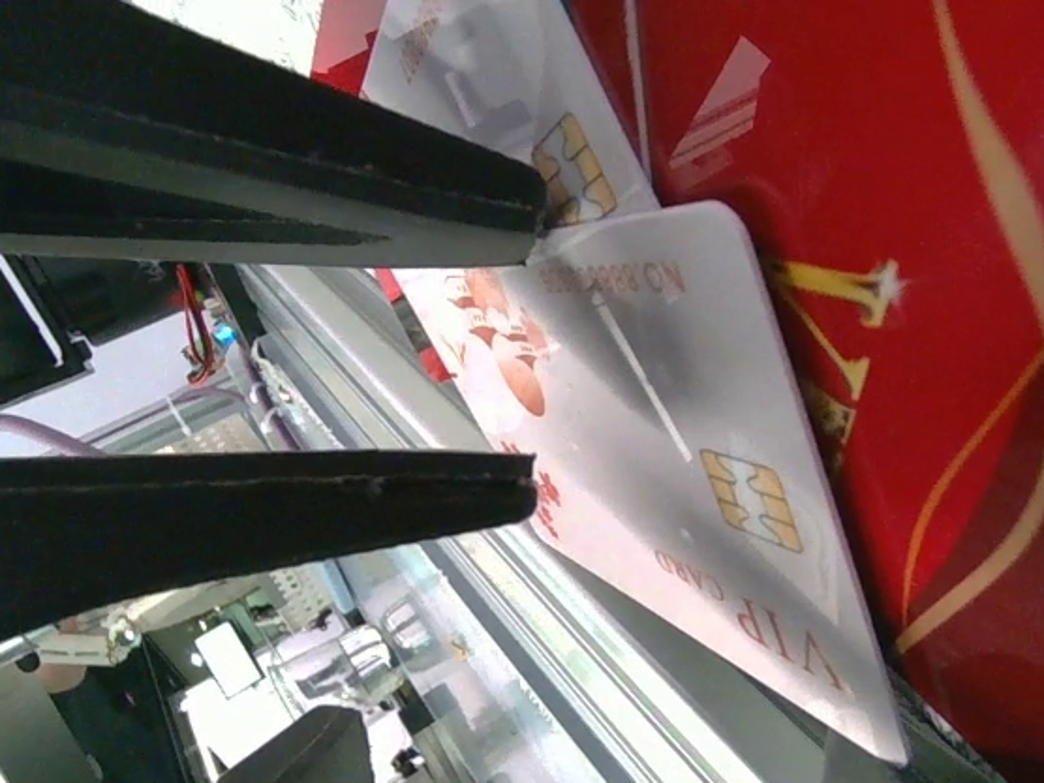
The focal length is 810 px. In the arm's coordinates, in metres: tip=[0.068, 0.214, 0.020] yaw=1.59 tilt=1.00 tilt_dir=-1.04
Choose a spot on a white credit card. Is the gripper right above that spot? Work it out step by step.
White credit card: at (613, 348)
Going straight down, the gripper lands at: (716, 666)
Error right in the picture ≈ -0.020 m
Error up in the picture ≈ 0.039 m
Picture right, in the arm's axes = (cos(yaw), sin(yaw)) = (cos(1.59), sin(1.59)) = (-0.019, 1.000)
Picture up, in the arm's axes = (-sin(yaw), cos(yaw)) = (-1.000, -0.019)
Move = error right × picture right + error up × picture up = -0.020 × (-0.019, 1.000) + 0.039 × (-1.000, -0.019) = (-0.039, -0.021) m
New position = tip + move = (0.068, 0.214) + (-0.039, -0.021) = (0.029, 0.193) m
Distance to move = √((-0.039)² + (-0.021)²) = 0.044 m
Lined up (within 0.02 m)? 0.044 ≥ 0.02, so no
